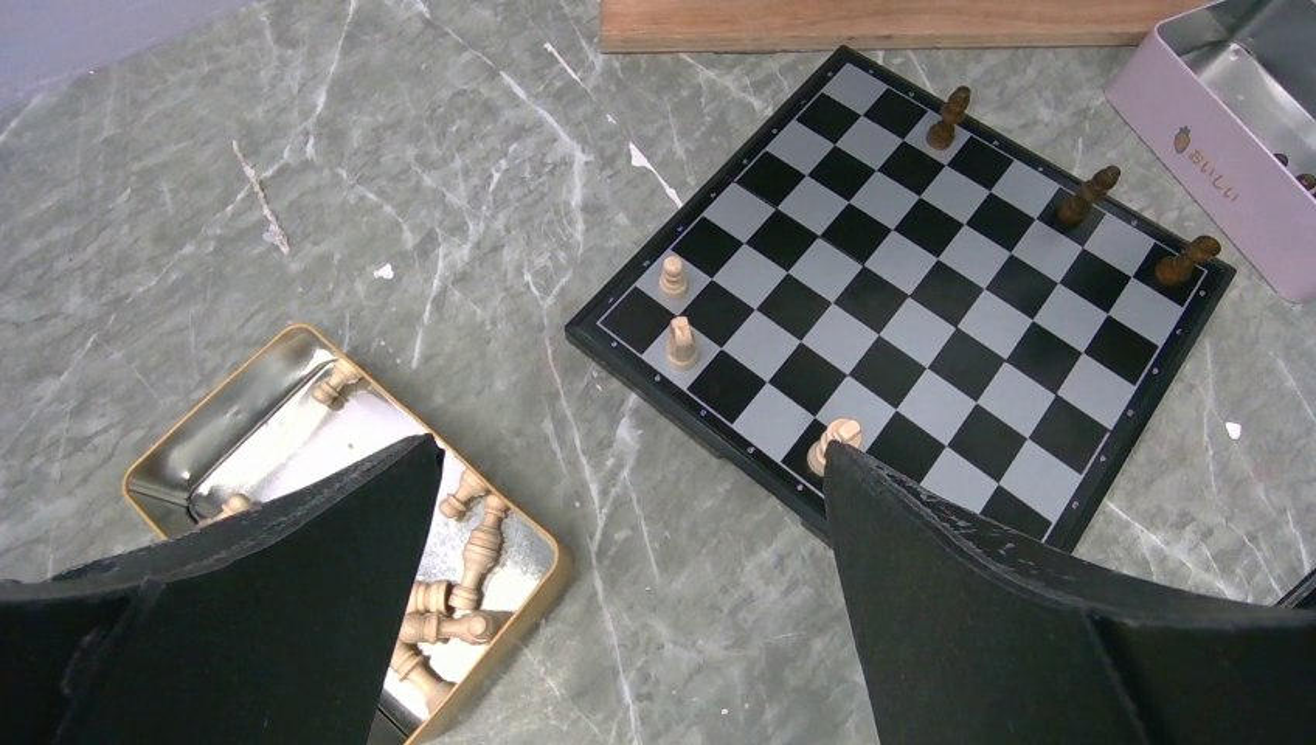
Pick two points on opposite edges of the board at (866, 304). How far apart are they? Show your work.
Physical size ~ 28.0 cm
Opposite edges: (690, 200), (1125, 459)
Size in the image = sqrt((1125 - 690)**2 + (459 - 200)**2) = 506 px
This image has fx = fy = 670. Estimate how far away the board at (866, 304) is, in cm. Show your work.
Distance = focal length * physical size / size in the image = 670 * 28.0 / 506 = 37.1 cm
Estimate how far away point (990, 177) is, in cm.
41.7
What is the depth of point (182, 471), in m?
0.346
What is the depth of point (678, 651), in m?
0.333
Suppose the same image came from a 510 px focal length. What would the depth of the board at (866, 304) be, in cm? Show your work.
Distance = focal length * physical size / size in the image = 510 * 28.0 / 506 = 28.2 cm
